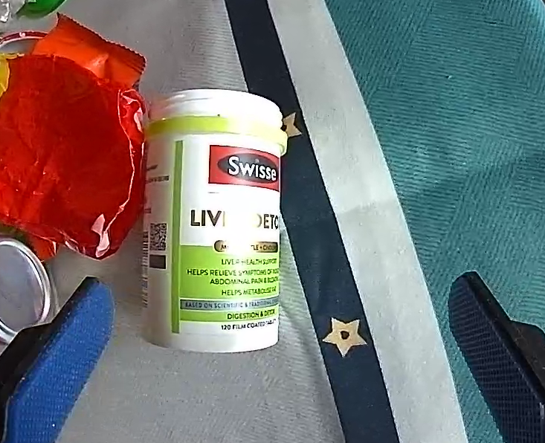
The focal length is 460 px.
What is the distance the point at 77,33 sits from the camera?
18.9 centimetres

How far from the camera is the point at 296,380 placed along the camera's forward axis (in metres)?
0.179

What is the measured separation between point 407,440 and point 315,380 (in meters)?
0.045

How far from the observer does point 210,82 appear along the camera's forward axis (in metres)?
0.206

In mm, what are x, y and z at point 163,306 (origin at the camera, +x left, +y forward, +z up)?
(36, 147, -29)

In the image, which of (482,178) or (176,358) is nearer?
(482,178)

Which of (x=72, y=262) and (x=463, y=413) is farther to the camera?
(x=72, y=262)

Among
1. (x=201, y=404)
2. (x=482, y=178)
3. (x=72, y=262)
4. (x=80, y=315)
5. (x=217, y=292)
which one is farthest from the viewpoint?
(x=72, y=262)

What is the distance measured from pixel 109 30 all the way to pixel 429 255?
0.204 meters

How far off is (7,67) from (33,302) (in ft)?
0.363

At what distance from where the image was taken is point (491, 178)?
16.6cm

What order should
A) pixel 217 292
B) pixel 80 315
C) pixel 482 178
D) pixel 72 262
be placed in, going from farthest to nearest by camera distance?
pixel 72 262 > pixel 482 178 > pixel 217 292 > pixel 80 315

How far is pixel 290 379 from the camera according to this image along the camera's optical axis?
180 mm

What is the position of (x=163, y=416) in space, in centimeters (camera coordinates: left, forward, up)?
(5.0, 19.4, -9.1)

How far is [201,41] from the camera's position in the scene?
210 mm

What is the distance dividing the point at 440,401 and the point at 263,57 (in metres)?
0.167

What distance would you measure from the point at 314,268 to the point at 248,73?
92 mm

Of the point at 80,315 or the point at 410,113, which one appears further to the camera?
the point at 410,113

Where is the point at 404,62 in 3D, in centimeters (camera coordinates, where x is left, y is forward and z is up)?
(-5.6, 18.0, 6.7)

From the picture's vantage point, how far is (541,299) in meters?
0.155

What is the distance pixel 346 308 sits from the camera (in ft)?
0.581

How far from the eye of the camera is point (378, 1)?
187 millimetres

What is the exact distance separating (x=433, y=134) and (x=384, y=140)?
20 millimetres
